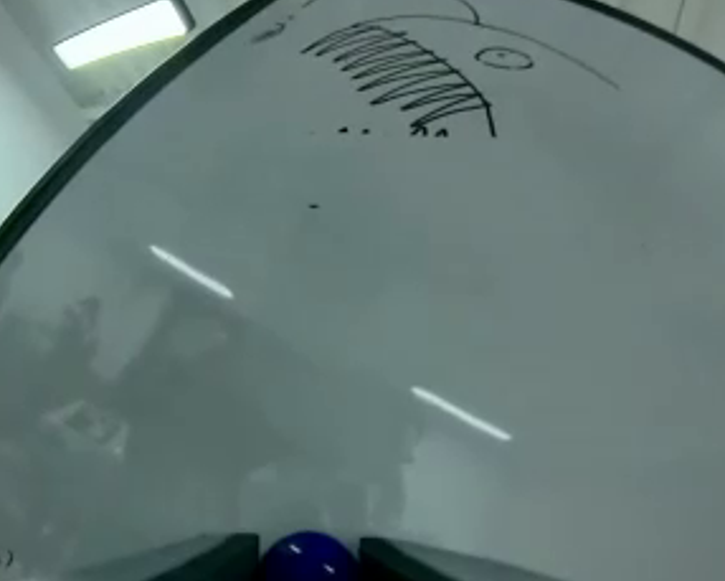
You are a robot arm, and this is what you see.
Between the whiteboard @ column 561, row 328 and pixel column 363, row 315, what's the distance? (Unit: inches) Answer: 2.7 in
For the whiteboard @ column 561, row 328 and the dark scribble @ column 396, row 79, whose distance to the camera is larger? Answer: The dark scribble
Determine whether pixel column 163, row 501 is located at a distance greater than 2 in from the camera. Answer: Yes
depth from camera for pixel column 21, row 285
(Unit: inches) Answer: 5.3 in
